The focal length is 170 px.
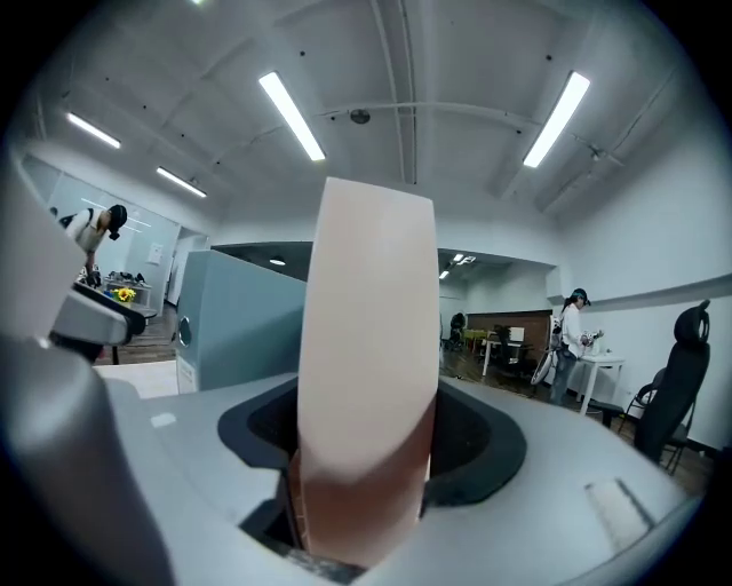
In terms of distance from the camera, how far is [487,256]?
2480mm

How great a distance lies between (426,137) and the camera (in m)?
1.830

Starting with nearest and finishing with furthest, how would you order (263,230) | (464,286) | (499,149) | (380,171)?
1. (499,149)
2. (380,171)
3. (263,230)
4. (464,286)

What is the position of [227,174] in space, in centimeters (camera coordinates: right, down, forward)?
(-328.3, -269.5, 287.6)

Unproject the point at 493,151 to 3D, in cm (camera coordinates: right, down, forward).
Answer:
(176.2, -197.5, 173.3)

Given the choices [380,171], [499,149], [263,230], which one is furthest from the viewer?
[263,230]

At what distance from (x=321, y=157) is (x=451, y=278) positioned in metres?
5.418

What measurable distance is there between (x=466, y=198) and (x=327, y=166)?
8.340 ft

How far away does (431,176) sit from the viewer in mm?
2574

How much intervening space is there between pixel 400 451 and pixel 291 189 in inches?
168.27

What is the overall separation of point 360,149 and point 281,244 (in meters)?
2.322

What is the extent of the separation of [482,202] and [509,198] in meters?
0.564

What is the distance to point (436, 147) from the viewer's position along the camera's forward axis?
197.2 cm

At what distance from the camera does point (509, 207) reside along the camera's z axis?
7.578 feet

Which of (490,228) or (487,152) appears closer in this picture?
(487,152)

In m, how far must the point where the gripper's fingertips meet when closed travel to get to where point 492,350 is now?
5.050

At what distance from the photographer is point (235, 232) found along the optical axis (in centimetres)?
356.6

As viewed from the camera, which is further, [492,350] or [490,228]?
[492,350]

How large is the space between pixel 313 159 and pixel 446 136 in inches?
70.64

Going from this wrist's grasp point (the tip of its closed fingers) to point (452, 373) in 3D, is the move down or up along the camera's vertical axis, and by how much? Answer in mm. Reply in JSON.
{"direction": "down", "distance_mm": 1512}

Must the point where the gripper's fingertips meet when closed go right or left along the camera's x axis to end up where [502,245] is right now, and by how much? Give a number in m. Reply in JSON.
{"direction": "right", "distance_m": 2.114}

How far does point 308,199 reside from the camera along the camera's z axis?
10.294ft

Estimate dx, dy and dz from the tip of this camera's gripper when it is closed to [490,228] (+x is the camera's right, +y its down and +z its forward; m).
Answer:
(1.955, -1.063, 2.265)

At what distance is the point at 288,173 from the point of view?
3.009 meters

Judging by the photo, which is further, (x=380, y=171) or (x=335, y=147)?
(x=380, y=171)

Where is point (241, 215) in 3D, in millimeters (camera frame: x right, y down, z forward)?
(-3185, -1887, 3572)

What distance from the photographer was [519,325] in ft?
10.273
